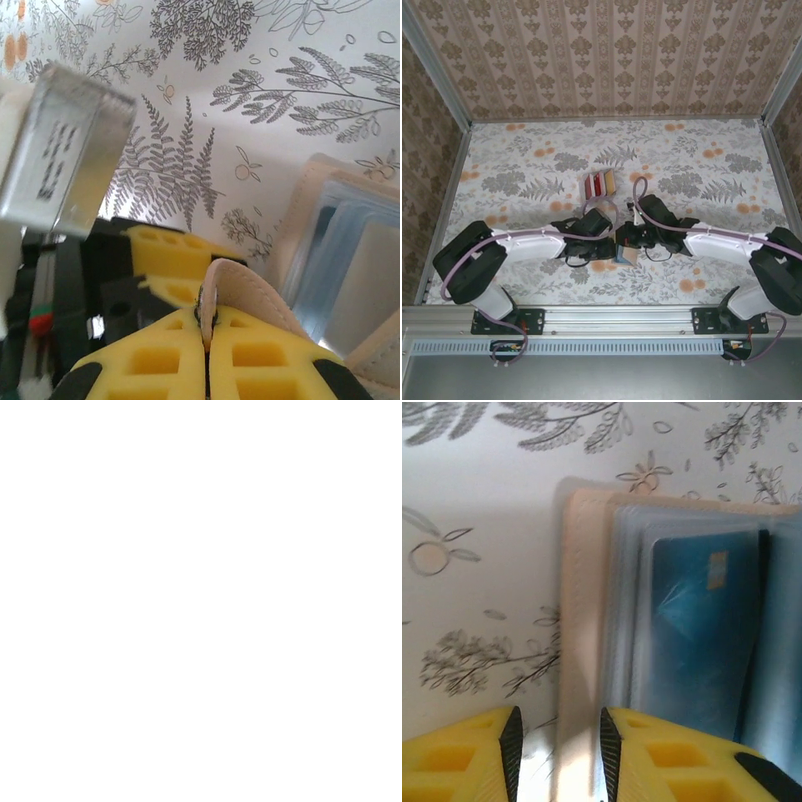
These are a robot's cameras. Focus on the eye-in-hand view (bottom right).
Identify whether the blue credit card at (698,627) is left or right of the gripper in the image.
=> right
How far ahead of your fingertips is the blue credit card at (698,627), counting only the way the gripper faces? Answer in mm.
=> 24 mm
